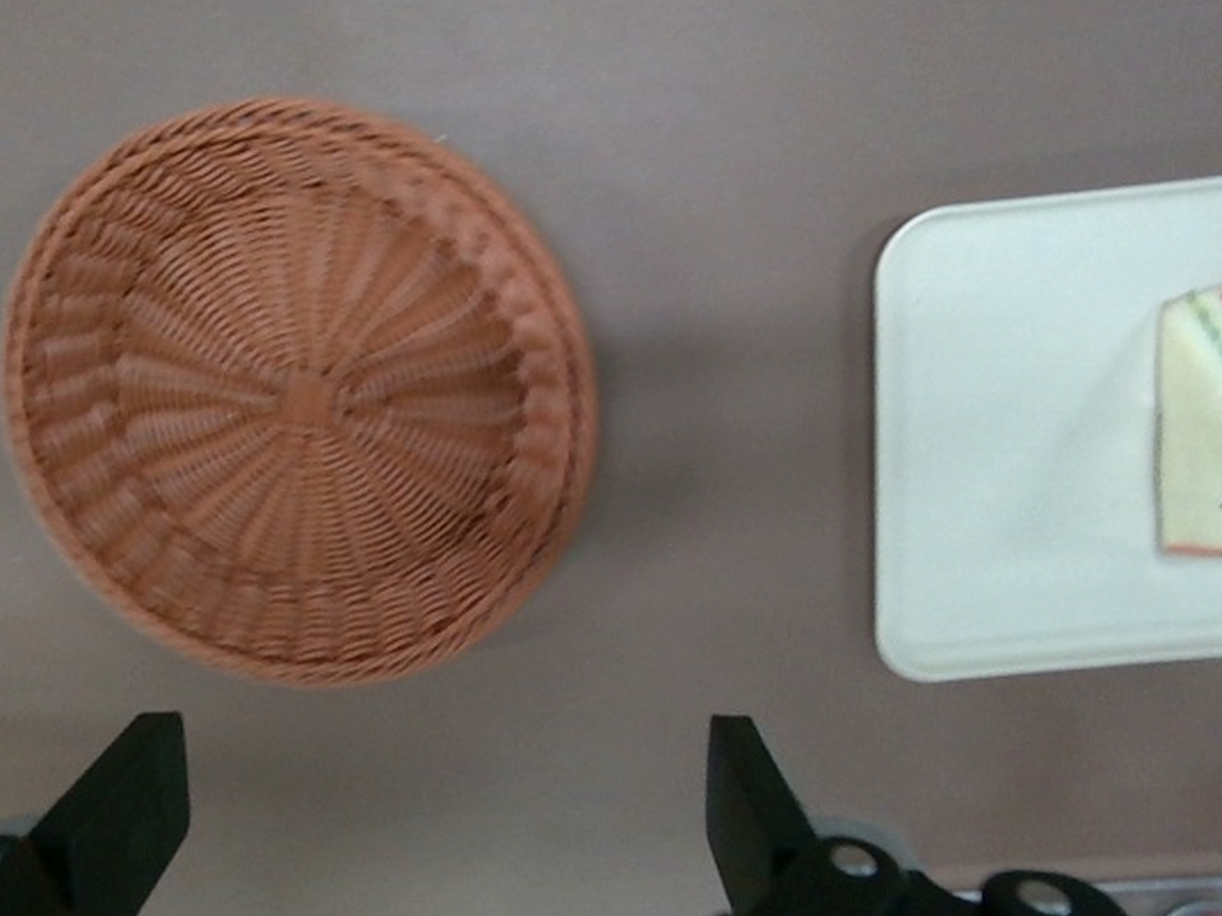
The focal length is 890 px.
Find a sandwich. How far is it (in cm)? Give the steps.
Pixel: (1202, 421)
Edges: (1199, 291), (1199, 553)
Span in the image = 553 - 291 = 262 px
True span ≈ 14.7 cm
Distance = focal length * true span / span in the image = 890 * 14.7 / 262 = 49.9 cm
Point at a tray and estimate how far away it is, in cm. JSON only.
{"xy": [1017, 455], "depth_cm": 48.2}
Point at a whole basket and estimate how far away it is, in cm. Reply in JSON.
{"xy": [298, 387], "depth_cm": 46.8}
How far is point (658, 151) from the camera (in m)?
0.447
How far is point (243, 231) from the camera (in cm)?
44.9
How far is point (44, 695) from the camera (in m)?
0.540
